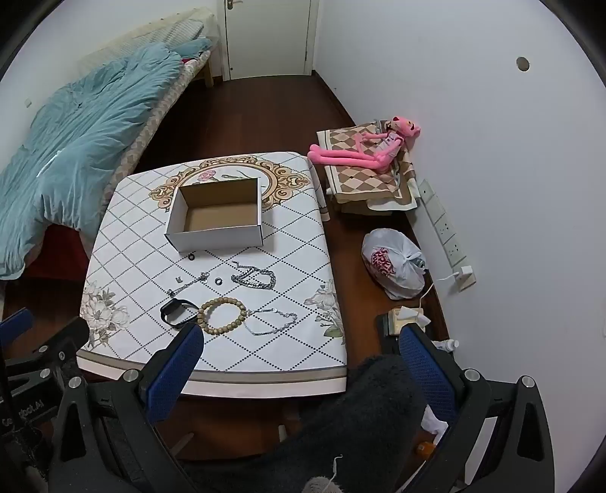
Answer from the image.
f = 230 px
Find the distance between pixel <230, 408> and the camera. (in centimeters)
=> 65.4
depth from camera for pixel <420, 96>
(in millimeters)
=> 665
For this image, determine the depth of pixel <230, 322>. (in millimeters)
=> 376
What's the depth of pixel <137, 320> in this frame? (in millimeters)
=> 357
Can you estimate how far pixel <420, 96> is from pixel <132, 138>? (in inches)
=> 43.1
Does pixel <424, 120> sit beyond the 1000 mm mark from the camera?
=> no
